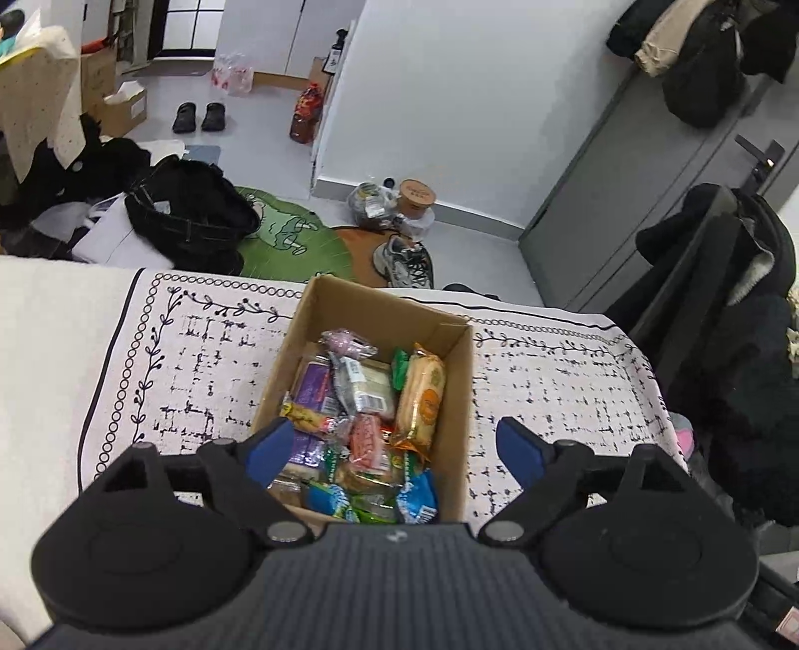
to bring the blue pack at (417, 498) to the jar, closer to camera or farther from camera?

farther

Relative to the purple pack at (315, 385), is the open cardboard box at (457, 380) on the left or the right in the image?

right

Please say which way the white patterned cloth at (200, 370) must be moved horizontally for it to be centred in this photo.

right

